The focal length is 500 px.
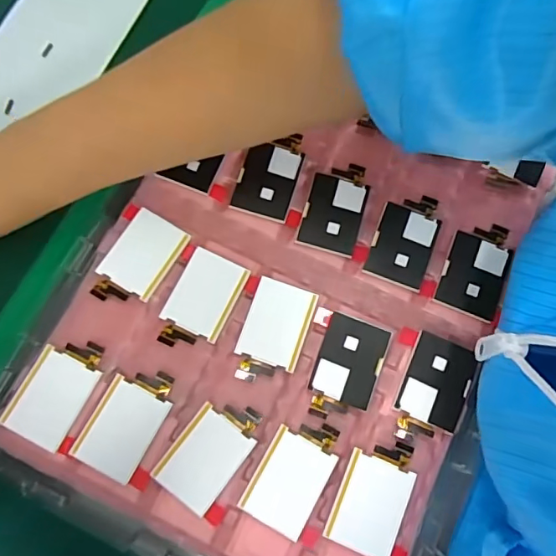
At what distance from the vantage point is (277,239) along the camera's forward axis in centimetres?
30.2

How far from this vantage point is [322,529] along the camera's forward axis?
0.255 metres

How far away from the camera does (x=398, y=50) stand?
0.648ft

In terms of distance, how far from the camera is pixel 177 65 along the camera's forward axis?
0.769ft

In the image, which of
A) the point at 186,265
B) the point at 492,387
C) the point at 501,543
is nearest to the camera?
the point at 501,543

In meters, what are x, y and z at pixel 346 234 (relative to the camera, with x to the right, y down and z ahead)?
(0.041, -0.026, 0.295)

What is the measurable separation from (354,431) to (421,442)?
0.036 metres

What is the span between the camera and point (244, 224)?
0.994 feet

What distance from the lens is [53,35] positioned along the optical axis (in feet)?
1.109

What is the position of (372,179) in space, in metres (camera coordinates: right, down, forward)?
(0.058, -0.061, 0.308)

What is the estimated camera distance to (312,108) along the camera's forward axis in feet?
0.794

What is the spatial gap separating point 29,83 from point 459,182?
287 mm

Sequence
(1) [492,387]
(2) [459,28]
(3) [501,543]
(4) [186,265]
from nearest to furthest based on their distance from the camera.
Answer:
(2) [459,28] < (3) [501,543] < (1) [492,387] < (4) [186,265]

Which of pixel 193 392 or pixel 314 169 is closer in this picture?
pixel 193 392

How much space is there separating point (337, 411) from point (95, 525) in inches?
5.50

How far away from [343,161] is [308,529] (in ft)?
0.697

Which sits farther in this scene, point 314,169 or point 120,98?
point 314,169

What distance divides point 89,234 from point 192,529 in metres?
0.175

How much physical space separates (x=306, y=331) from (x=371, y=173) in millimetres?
107

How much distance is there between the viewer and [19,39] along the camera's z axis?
13.13 inches

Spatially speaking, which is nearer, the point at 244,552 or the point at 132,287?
the point at 244,552

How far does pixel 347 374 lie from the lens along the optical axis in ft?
0.897

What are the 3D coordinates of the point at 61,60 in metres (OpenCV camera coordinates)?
(-0.147, -0.148, 0.337)
